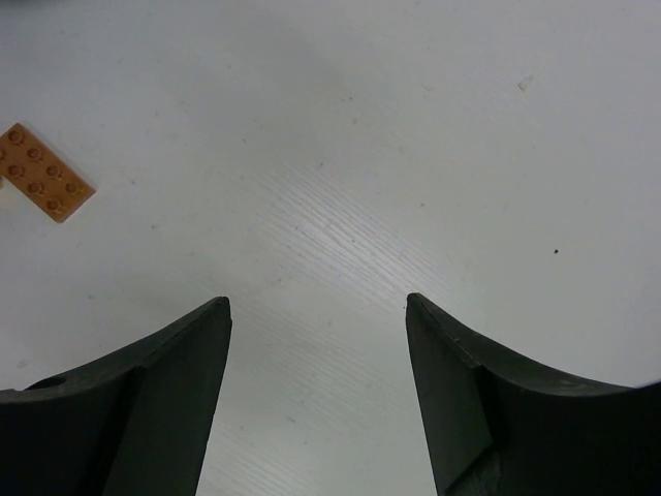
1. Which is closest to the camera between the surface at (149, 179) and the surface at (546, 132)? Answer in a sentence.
Measured from the camera, the closer of the surface at (149, 179) and the surface at (546, 132) is the surface at (149, 179).
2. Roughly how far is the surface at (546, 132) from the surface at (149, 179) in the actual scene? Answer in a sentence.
The surface at (546, 132) and the surface at (149, 179) sit about 32.9cm from each other.
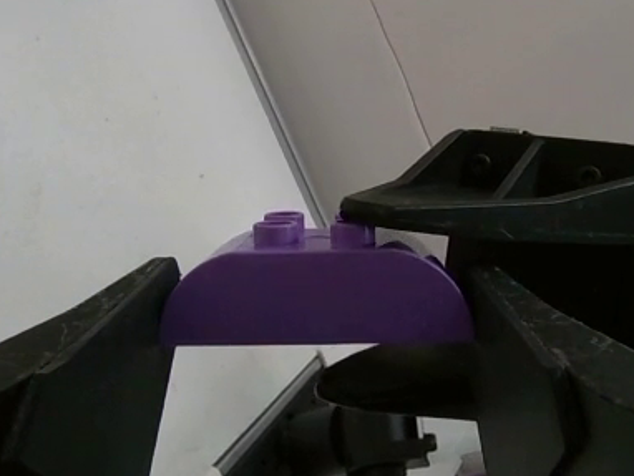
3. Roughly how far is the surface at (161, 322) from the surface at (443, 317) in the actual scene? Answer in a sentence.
The surface at (161, 322) and the surface at (443, 317) sit about 5.6cm from each other.
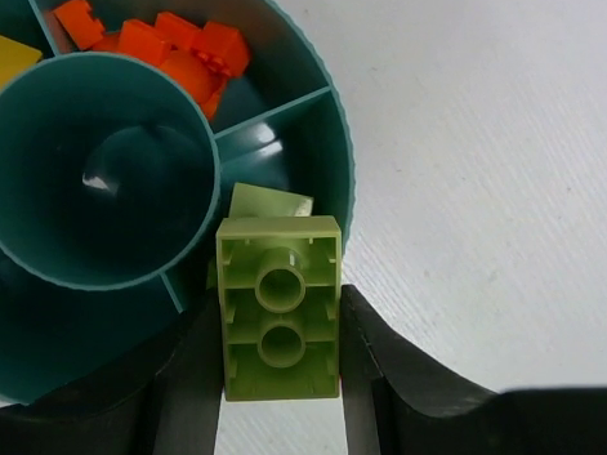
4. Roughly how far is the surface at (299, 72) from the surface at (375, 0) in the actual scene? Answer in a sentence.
The surface at (299, 72) and the surface at (375, 0) sit about 11.4cm from each other.
